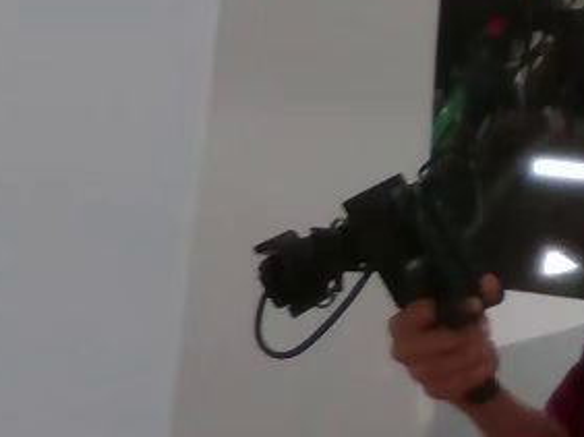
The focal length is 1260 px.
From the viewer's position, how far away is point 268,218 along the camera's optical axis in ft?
6.612

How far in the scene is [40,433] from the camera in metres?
0.777

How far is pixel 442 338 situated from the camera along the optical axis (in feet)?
3.598

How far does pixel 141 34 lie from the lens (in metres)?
0.868

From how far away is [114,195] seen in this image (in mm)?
830

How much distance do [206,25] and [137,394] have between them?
0.265 m

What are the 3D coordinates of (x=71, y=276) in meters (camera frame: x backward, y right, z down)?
(-0.808, -0.142, 0.038)

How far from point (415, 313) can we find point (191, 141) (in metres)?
0.330

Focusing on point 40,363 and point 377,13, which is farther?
point 377,13

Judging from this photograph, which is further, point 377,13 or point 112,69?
point 377,13

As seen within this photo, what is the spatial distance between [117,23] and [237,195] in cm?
115.8

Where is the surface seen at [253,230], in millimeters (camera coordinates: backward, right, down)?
(-2004, -60, 20)

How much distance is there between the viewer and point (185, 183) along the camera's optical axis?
0.844 m

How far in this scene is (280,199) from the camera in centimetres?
202.9

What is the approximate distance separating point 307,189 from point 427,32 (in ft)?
1.203

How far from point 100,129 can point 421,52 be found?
1389 mm

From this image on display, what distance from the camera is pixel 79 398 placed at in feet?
2.588

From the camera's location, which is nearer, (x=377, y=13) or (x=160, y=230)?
(x=160, y=230)

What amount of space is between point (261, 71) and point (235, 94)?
6.3cm

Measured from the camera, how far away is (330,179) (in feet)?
6.745

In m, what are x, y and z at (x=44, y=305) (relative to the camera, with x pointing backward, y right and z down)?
(-0.798, -0.158, 0.056)
